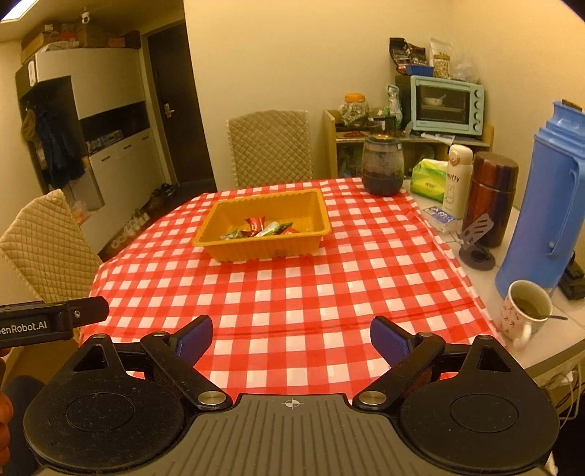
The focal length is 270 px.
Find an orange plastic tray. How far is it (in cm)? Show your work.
Position in the image: (255, 252)
Opposite edges: (196, 232), (329, 219)
Apparent size = sqrt((329 - 196)**2 + (232 - 219)**2) = 134 px
Physical size ~ 28.3 cm
Depth = focal length * physical size / apparent size = 270 * 28.3 / 134 = 57.0 cm
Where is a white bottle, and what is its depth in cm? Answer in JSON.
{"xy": [458, 179], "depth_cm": 56.8}
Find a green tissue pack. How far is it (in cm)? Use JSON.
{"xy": [427, 179], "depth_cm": 72.0}
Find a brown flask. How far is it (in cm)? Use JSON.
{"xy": [489, 197], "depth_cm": 46.7}
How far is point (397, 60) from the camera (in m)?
1.20
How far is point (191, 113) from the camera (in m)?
2.88
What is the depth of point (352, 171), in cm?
152.0
